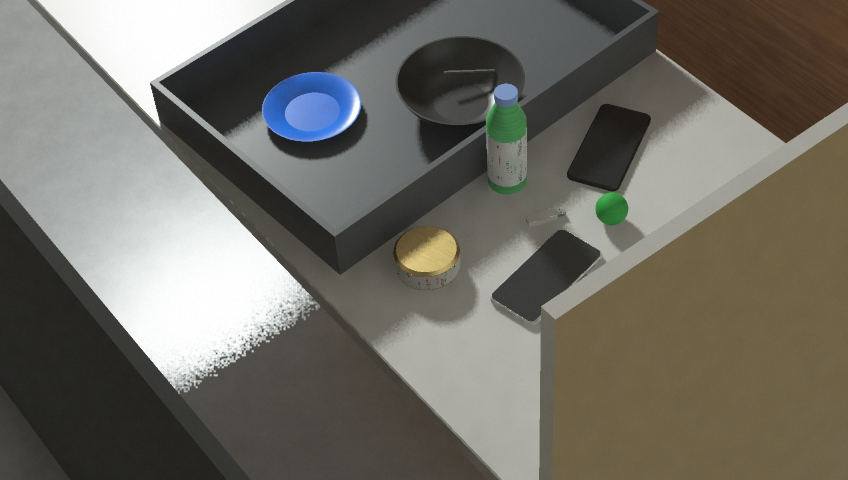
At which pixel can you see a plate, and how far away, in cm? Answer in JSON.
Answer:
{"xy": [311, 106], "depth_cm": 215.3}

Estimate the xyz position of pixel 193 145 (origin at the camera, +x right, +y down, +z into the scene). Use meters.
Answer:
(-0.320, -0.131, 2.107)

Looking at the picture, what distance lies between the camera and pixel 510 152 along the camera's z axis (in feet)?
6.469

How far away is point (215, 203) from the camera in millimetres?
3260

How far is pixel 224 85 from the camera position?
2.197 meters

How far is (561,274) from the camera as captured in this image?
1.925 metres

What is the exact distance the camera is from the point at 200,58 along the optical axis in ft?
7.000

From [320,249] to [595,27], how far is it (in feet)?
1.893

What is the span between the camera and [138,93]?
219.9cm

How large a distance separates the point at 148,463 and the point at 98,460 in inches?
16.09

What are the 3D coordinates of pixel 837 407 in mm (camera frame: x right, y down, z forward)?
(552, 224, 2028)

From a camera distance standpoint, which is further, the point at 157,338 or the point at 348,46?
the point at 157,338

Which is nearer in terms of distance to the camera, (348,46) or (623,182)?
(623,182)

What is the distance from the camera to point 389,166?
6.801 ft

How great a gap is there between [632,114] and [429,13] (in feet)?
1.207

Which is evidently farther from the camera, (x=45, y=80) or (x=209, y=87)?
(x=45, y=80)

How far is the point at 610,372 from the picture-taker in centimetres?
151.9

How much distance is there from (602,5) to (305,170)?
0.513 meters
